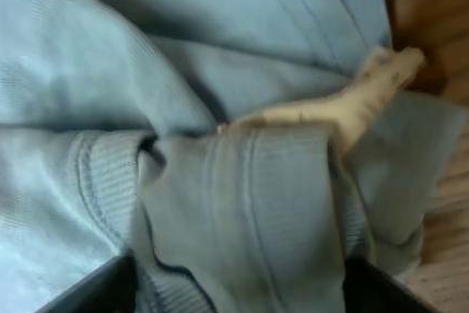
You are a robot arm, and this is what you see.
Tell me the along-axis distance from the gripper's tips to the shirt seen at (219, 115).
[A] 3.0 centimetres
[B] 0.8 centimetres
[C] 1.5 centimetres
A
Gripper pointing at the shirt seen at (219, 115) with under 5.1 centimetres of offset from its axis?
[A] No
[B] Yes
B
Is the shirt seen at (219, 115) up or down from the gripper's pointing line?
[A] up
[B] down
A
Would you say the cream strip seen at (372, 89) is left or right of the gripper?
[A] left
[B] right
B
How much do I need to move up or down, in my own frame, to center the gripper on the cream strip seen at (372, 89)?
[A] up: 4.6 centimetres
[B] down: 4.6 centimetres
A
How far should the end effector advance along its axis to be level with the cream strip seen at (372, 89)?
1.8 centimetres
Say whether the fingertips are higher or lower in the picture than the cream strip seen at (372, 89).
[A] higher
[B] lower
B
